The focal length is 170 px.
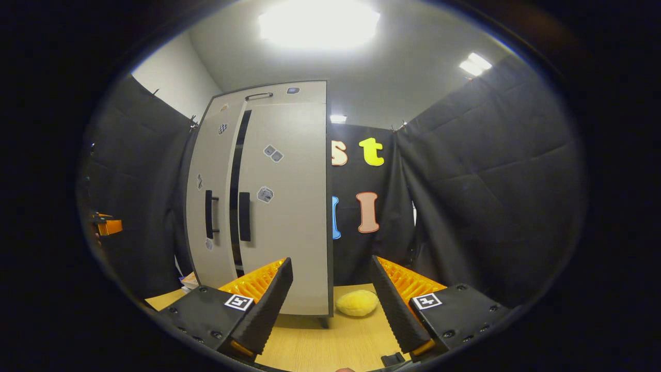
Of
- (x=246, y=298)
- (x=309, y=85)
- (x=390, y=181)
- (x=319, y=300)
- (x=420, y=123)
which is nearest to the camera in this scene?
(x=246, y=298)

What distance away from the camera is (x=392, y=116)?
152.3 cm

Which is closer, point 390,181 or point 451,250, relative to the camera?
point 451,250

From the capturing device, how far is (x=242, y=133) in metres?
0.399

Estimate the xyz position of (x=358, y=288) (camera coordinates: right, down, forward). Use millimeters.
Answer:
(173, 694, 856)

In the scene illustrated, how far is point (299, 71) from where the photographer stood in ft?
4.921

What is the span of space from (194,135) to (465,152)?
127.0cm

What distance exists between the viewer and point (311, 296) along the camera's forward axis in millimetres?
348

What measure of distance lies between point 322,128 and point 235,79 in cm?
220.9

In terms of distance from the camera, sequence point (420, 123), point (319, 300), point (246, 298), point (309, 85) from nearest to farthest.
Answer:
point (246, 298)
point (319, 300)
point (309, 85)
point (420, 123)

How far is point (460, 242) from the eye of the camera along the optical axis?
0.670 m

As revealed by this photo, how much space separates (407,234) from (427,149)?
29.05 inches

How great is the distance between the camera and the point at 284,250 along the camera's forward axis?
36.4cm

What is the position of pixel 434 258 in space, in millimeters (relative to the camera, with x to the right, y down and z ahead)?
(673, 507, 838)

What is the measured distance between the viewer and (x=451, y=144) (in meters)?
0.769

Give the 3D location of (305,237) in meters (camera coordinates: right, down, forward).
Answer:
(-0.060, 0.129, 0.377)

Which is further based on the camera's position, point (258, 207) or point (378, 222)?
point (378, 222)

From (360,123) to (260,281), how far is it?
171.6cm

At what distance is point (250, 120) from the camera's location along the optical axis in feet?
1.336

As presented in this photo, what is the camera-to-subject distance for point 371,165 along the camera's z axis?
1319 mm

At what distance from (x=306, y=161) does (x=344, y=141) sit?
0.993 m

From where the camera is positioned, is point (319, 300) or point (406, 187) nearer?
point (319, 300)

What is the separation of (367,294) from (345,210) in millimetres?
707
